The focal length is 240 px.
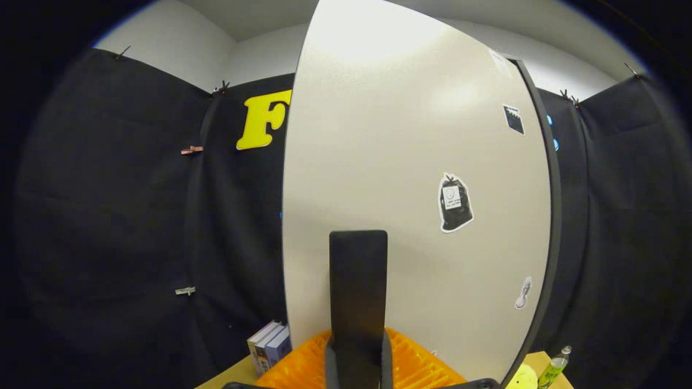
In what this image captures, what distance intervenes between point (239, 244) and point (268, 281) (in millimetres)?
198

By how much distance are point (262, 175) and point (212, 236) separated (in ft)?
1.138

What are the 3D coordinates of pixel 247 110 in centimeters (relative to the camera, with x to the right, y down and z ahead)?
(-44.0, -44.3, 95.0)

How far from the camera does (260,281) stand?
2.625 ft

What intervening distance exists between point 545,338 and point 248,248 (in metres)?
1.475

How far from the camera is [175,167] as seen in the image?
81.5 cm

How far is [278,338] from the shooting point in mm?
452

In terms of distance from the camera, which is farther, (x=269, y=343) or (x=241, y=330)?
(x=241, y=330)

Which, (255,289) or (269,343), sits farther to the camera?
(255,289)

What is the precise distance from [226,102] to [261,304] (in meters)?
1.051

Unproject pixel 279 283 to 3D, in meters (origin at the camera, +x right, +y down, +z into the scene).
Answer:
(-0.248, 0.363, 0.793)

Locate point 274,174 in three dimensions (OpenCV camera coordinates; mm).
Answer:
(-268, -91, 877)

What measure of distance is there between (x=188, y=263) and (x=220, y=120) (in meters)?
0.734

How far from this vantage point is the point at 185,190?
33.78 inches

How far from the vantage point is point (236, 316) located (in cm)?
77.4

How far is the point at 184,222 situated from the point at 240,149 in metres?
0.415

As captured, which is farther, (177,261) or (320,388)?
(177,261)

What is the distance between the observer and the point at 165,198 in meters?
0.754

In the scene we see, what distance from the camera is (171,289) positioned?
0.680 m

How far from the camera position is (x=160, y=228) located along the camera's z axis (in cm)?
71.4

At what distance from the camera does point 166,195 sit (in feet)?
2.506

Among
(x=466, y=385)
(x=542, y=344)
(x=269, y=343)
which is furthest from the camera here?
(x=542, y=344)

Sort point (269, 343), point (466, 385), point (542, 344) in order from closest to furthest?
point (466, 385) → point (269, 343) → point (542, 344)
